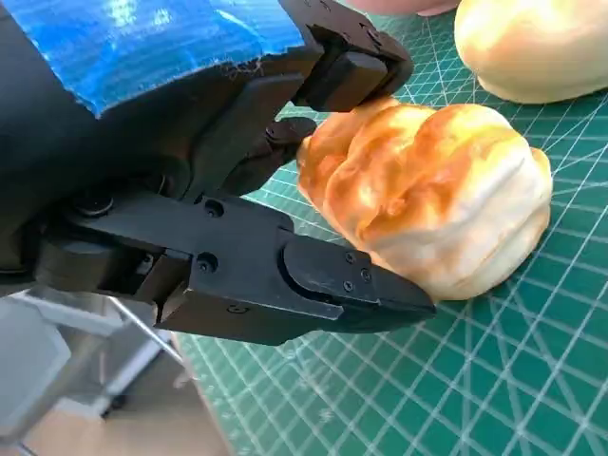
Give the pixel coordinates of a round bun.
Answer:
[531,47]

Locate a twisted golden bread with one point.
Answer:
(427, 200)

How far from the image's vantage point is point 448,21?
0.241 metres
